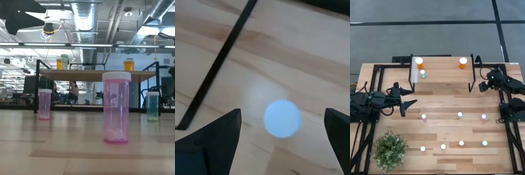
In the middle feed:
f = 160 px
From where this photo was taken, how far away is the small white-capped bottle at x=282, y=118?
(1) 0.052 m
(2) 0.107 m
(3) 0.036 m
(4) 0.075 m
2
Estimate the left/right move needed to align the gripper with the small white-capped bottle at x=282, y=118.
Left 0.001 m.
